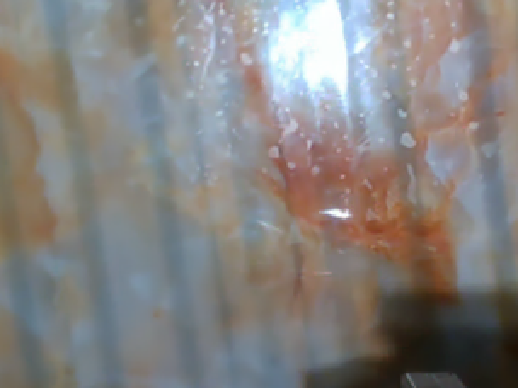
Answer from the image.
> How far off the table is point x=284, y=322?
approx. 0 mm
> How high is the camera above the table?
approx. 427 mm
